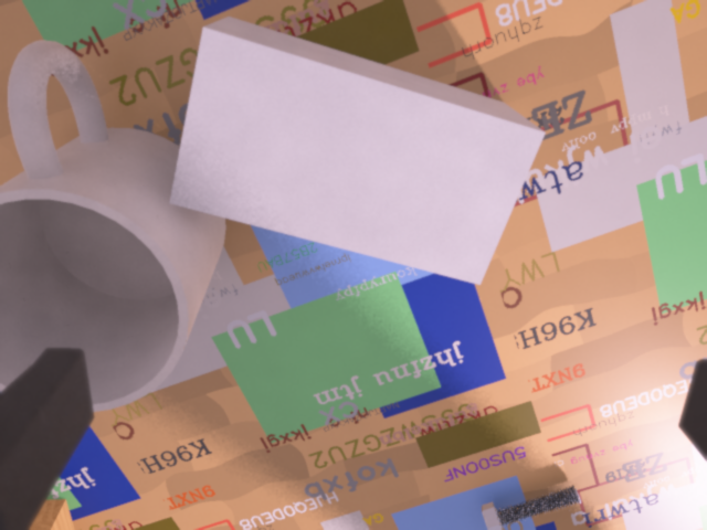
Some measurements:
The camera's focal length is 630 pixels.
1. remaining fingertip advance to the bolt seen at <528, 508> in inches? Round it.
7 in.
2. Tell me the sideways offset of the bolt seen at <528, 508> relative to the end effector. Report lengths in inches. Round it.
Right by 4 in.
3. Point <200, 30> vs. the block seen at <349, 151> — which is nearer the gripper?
The block seen at <349, 151>.
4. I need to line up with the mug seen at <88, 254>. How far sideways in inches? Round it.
Left by 5 in.
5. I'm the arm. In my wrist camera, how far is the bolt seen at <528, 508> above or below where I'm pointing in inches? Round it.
Down by 7 in.
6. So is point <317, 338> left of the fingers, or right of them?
Left.
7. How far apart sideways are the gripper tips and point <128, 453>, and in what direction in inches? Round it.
Left by 5 in.
